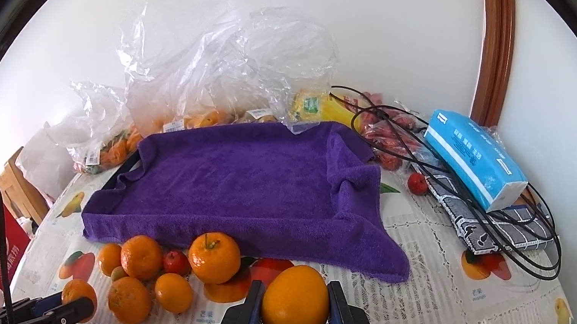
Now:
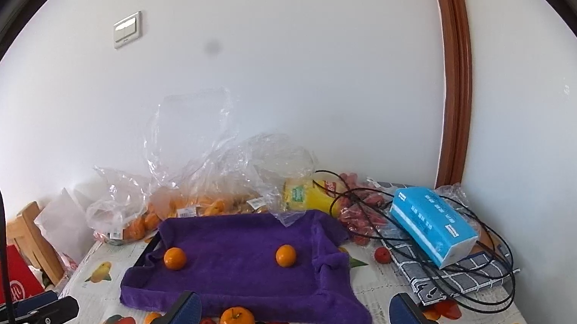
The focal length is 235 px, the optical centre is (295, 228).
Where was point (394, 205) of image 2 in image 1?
[431, 129]
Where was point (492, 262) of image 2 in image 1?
[535, 220]
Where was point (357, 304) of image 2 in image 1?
[390, 240]
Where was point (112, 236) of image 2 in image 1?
[89, 162]
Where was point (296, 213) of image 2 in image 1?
[309, 122]
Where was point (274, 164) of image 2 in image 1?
[283, 60]
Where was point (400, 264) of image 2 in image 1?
[441, 197]
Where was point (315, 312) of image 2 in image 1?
[331, 246]
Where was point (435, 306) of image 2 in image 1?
[483, 259]
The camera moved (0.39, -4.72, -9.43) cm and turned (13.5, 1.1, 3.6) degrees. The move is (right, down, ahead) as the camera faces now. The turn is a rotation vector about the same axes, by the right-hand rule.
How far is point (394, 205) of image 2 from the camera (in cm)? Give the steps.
Match in image 1: (431, 129)
Lens distortion: too large to triangulate
Depth: about 41.0 cm
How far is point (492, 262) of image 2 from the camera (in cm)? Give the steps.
Match in image 1: (535, 220)
Lens distortion: too large to triangulate
Depth: about 31.5 cm
